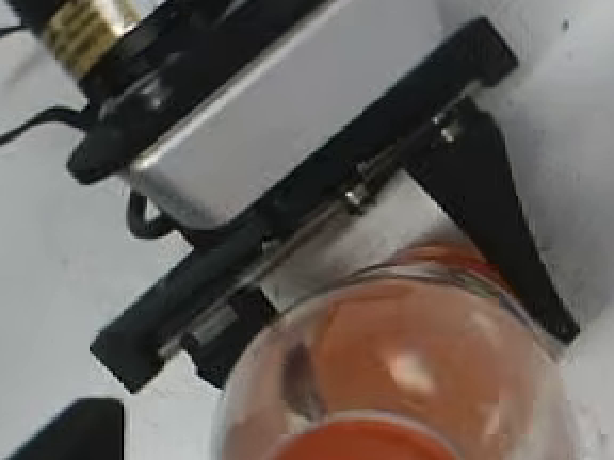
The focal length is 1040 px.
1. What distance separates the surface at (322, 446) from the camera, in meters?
About 0.108 meters.
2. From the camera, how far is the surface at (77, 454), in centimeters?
It's roughly 10.3 centimeters from the lens.
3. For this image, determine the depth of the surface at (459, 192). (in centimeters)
Its depth is about 28.7 centimeters.
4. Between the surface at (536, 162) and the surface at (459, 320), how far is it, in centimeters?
Just about 18.5 centimeters.
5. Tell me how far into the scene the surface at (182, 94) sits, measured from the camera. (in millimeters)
About 205 millimeters from the camera.
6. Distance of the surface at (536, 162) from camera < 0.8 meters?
Yes.
